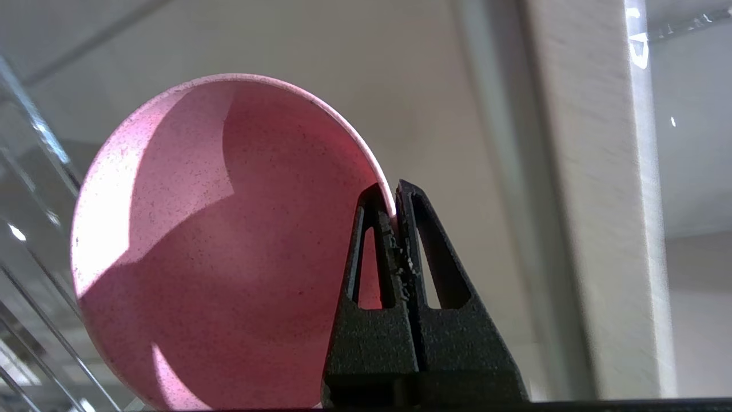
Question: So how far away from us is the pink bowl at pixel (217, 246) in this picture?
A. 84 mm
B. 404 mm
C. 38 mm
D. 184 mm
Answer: D

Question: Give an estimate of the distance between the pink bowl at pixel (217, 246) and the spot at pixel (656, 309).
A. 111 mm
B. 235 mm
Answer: B

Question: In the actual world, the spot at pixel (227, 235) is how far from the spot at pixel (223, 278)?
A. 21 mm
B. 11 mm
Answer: A

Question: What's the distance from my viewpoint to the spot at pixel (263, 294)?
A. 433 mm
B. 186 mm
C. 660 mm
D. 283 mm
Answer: B

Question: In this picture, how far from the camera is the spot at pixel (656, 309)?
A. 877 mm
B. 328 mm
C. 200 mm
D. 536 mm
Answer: C

